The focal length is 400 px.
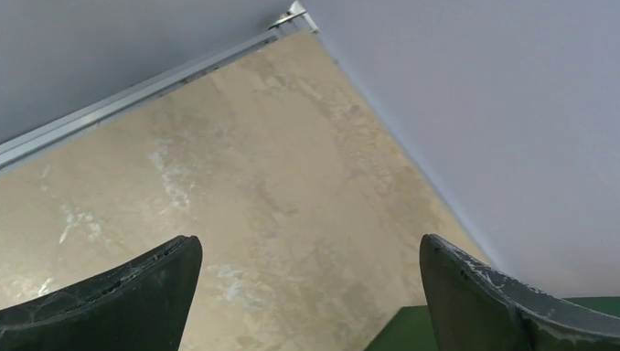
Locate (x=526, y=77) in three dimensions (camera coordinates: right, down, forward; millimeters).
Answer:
(268, -122, 472)

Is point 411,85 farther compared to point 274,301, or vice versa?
point 411,85

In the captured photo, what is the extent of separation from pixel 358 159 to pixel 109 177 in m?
0.327

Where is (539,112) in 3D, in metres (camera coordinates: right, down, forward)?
(0.291, -0.080, 0.484)

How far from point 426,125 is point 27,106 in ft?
1.659

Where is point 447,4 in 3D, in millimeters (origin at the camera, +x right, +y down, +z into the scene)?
(175, -217, 489)

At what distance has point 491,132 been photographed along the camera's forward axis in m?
0.542

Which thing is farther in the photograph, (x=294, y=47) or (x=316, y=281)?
(x=294, y=47)

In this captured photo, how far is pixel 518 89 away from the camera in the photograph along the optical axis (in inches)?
19.09

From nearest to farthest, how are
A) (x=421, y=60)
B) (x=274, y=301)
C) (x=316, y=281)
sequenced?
(x=274, y=301)
(x=316, y=281)
(x=421, y=60)

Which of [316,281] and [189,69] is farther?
[189,69]

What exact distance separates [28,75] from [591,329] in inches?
16.76

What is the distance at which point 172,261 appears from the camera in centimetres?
12.1

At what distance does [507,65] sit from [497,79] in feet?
0.075

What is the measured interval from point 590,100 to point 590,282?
0.294 metres

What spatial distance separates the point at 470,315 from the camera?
9.6cm

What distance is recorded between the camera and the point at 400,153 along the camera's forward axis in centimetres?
63.0

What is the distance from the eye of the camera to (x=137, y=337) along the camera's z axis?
0.329ft

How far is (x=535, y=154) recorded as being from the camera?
1.692 feet

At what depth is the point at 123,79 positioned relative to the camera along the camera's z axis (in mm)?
471

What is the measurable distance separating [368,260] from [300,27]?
0.383 meters

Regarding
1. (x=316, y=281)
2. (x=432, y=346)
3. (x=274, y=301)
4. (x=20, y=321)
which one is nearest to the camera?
(x=20, y=321)

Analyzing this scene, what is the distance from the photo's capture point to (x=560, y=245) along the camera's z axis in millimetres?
564
